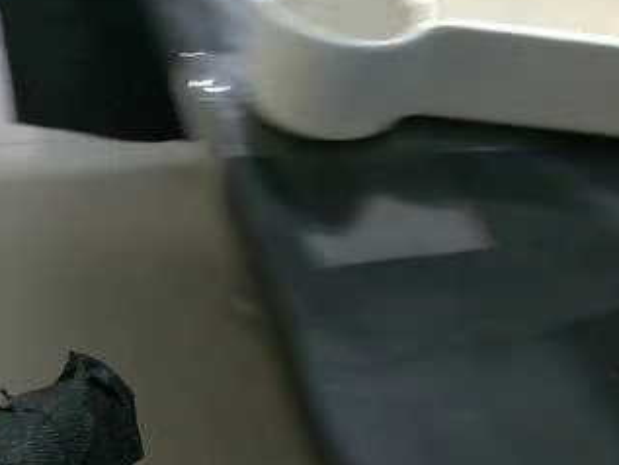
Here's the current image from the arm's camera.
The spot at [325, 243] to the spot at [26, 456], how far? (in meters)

0.151 m

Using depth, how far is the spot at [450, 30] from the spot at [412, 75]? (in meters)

0.016 m

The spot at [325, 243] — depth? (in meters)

0.220 m

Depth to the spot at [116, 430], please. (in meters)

0.094 m

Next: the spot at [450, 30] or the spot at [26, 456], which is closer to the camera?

the spot at [26, 456]

